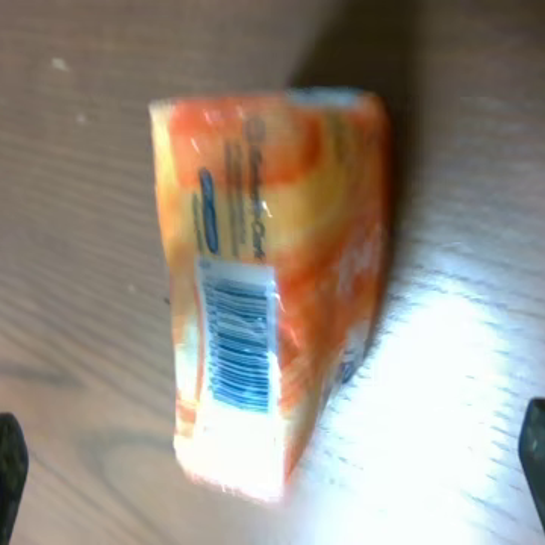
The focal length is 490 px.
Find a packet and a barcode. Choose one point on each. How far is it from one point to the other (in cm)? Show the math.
Packet: at (271, 159), depth: about 7.5 cm
Barcode: at (238, 285), depth: about 8.2 cm
Difference in the image plane: about 2.0 cm
Depth difference = 8.2 - 7.5 = 0.7 cm
Total distance = sqrt(difference in the image plane^2 + depth difference^2) = sqrt(2.0^2 + 0.7^2) = 2.1 cm
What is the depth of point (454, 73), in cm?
9.9
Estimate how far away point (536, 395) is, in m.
0.114
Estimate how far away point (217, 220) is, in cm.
7.9
